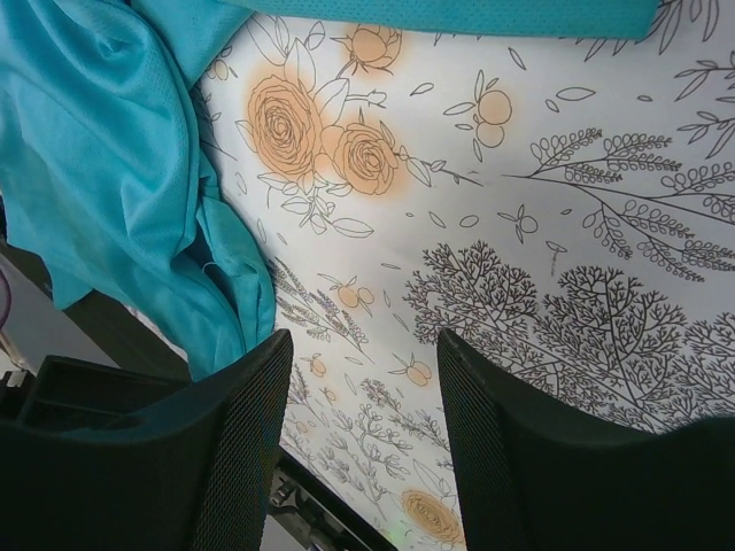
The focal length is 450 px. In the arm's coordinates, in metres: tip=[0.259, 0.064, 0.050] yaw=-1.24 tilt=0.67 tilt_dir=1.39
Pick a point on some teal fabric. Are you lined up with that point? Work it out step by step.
Teal fabric: at (110, 194)
Going straight down, the gripper lands at: (424, 284)
Gap right in the picture ≈ -0.185 m
Gap up in the picture ≈ 0.003 m
Picture right, in the arm's axes = (cos(yaw), sin(yaw)) = (cos(-1.24), sin(-1.24)) = (0.325, -0.946)
Picture up, in the arm's axes = (-sin(yaw), cos(yaw)) = (0.946, 0.325)
Move = gap right * picture right + gap up * picture up = -0.185 * (0.325, -0.946) + 0.003 * (0.946, 0.325) = (-0.057, 0.176) m
Goal = tip + move = (0.259, 0.064) + (-0.057, 0.176) = (0.202, 0.240) m
Distance to move = sqrt((-0.057)^2 + 0.176^2) = 0.185 m
Lined up (within 0.02 m)? 0.185 >= 0.02, so no
